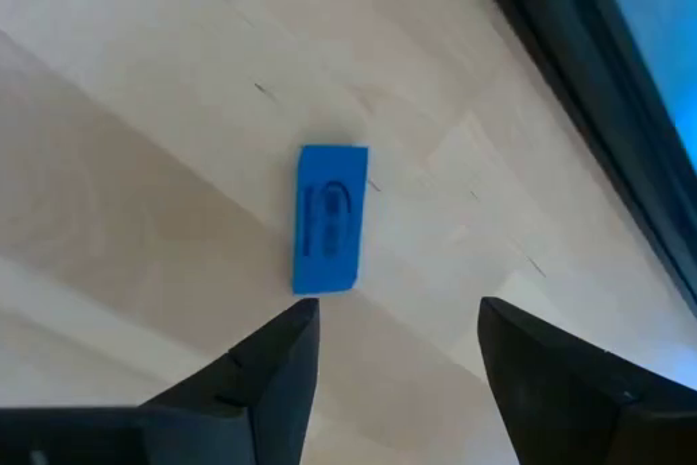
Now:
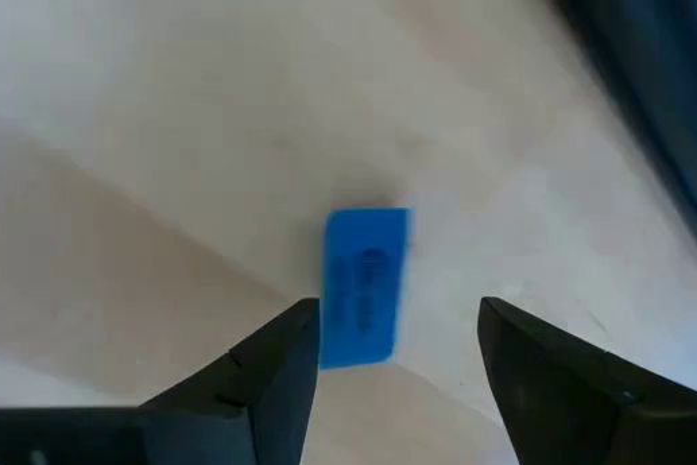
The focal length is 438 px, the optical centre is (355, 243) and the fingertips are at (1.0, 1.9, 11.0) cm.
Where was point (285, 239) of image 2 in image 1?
[262, 169]
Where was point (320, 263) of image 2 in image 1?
[293, 192]
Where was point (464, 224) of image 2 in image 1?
[416, 166]
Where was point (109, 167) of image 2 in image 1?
[116, 100]
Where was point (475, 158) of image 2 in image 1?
[423, 109]
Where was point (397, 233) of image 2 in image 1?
[358, 170]
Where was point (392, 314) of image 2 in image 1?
[357, 245]
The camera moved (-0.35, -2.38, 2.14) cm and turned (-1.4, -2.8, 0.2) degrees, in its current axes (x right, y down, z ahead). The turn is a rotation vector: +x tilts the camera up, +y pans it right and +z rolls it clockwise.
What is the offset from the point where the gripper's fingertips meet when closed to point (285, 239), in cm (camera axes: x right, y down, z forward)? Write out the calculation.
In image 1: (262, 169)
Lens distortion: small
Corrected for the turn = (262, 169) rotated by (1.4, 2.8, -0.2) degrees = (284, 159)
Parallax in y = 159 - 239 = -80 px
Pixels from centre = 159 - 243 = -84 px
Depth = (focal length * move down - pixels from centre * move ahead) / parallax = (438 * (-2.38) - (-84) * 2.14) / (-80) = (-1042.44 - (-179.76)) / (-80) = -862.68 / (-80) = 10.8 cm
Right of the camera = (x - centre x) * depth / focal length = (285 - 355) * 10.8 / 438 = -1.7 cm
Down from the camera = (y - centre y) * depth / focal length = (239 - 243) * 10.8 / 438 = -0.1 cm
Offset = (right, down, depth) - fingertips = (-1.7, -0.1, 10.8) - (1.0, 1.9, 11.0) = (-2.7, -2.0, -0.2) cm
Would the fingertips close on that exact spot? no
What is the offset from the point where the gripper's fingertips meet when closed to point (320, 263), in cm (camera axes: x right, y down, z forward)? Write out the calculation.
In image 1: (293, 192)
Lens distortion: small
Corrected for the turn = (293, 192) rotated by (1.4, 2.8, -0.2) degrees = (314, 182)
Parallax in y = 182 - 263 = -81 px
Pixels from centre = 182 - 243 = -61 px
Depth = (focal length * move down - pixels from centre * move ahead) / parallax = (438 * (-2.38) - (-61) * 2.14) / (-81) = (-1042.44 - (-130.54)) / (-81) = -911.9 / (-81) = 11.3 cm
Right of the camera = (x - centre x) * depth / focal length = (320 - 355) * 11.3 / 438 = -0.9 cm
Down from the camera = (y - centre y) * depth / focal length = (263 - 243) * 11.3 / 438 = 0.5 cm
Offset = (right, down, depth) - fingertips = (-0.9, 0.5, 11.3) - (1.0, 1.9, 11.0) = (-1.9, -1.4, 0.3) cm
Would the fingertips close on that exact spot? maybe
